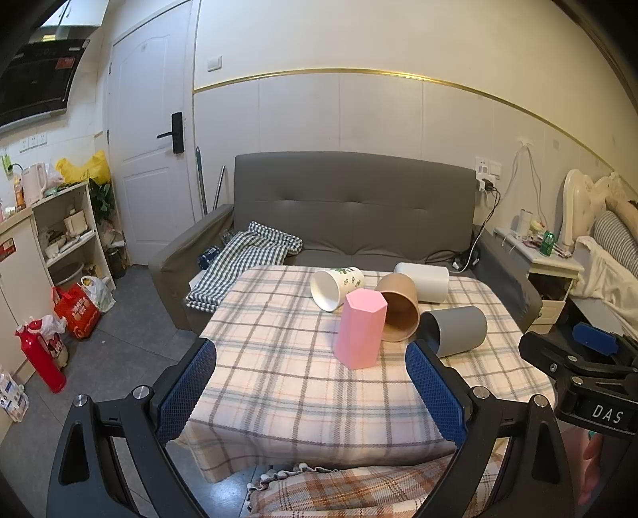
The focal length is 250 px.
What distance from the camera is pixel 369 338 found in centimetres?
28.7

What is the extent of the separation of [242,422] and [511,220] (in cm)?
150.2

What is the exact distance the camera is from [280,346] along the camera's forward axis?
0.349m

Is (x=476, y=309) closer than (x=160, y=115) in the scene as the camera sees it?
Yes

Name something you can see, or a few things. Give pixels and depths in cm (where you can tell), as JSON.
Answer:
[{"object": "pink hexagonal cup", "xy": [361, 329], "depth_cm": 28.3}, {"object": "grey sofa", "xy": [351, 207], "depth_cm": 103.5}, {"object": "brown cup", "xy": [399, 313], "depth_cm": 39.1}, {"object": "plaid-covered table", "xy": [279, 383], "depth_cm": 29.0}, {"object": "white leaf-print cup", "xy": [337, 287], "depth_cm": 39.1}, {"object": "checked cloth", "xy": [243, 267]}]

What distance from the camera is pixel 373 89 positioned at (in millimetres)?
867

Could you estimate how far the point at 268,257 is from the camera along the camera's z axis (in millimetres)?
923

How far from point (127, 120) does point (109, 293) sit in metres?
1.187

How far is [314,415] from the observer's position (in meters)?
0.249

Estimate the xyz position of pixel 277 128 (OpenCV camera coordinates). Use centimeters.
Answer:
(-15.9, -70.5, 103.7)

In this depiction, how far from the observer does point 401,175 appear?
94.7 centimetres

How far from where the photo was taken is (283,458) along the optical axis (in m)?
0.231

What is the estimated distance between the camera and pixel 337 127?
989 mm

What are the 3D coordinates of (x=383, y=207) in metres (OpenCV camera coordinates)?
(0.318, -0.286, 1.008)

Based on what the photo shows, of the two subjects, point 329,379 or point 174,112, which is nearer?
point 329,379

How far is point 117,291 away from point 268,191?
4.309 feet

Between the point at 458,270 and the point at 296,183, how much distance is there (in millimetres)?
825

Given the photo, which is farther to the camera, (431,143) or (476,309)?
(431,143)
